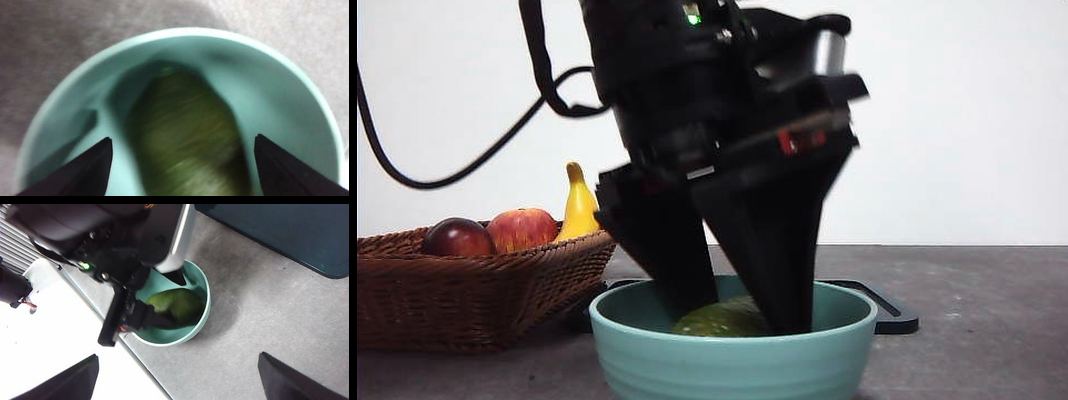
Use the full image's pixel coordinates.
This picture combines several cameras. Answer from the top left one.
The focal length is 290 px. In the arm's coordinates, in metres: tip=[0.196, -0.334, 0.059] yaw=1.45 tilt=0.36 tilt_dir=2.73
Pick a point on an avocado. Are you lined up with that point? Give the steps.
Avocado: pixel (190, 153)
Where the gripper would land: (187, 144)
Gap right in the image ≈ 0.000 m
Gap up in the image ≈ -0.001 m
Image right, in the arm's axes = (cos(yaw), sin(yaw)) = (cos(1.45), sin(1.45)) = (0.121, 0.993)
Image up, in the arm's axes = (-sin(yaw), cos(yaw)) = (-0.993, 0.121)
Move = gap right · image right + gap up · image up = 0.000 · (0.121, 0.993) + (-0.001) · (-0.993, 0.121) = (0.001, 0.000) m
New position = tip + move = (0.196, -0.334) + (0.001, 0.000) = (0.197, -0.334) m
Length of the move = √(0.001² + 0.000²) = 0.001 m
Lined up (within 0.02 m)? 0.001 < 0.02, so yes
